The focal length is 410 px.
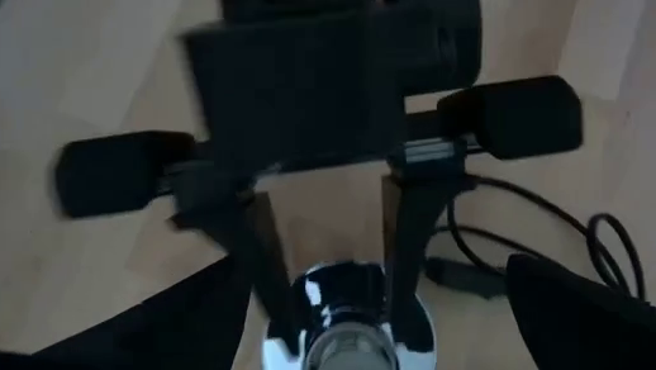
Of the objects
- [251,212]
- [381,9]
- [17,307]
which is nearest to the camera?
[381,9]

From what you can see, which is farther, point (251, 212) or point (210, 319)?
point (251, 212)

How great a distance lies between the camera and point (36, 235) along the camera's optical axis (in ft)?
0.840

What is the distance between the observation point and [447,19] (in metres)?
0.086

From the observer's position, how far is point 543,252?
24.6 cm

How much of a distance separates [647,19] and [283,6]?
0.305 m

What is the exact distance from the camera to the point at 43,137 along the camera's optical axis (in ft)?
0.879

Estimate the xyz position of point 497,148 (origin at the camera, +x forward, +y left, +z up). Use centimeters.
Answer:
(12.1, -5.0, 1.1)

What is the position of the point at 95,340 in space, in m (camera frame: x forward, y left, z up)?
(0.063, 0.036, -0.024)

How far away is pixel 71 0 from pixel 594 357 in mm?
345

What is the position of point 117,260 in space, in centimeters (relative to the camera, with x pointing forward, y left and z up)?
(25.2, 12.8, -4.6)

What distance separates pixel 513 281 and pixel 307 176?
0.171 metres

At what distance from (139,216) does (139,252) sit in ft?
0.074

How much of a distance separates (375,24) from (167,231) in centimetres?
21.4

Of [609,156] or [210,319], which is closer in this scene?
[210,319]

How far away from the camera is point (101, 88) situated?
27.3cm

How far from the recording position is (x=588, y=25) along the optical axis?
274 millimetres

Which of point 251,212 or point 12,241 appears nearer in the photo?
point 251,212

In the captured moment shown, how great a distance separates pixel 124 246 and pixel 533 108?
23.6 cm

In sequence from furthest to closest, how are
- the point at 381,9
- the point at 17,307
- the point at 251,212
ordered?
the point at 17,307 → the point at 251,212 → the point at 381,9

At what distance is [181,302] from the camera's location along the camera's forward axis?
77mm

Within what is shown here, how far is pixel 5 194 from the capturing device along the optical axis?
26.2 cm

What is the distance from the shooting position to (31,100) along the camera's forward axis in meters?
0.273
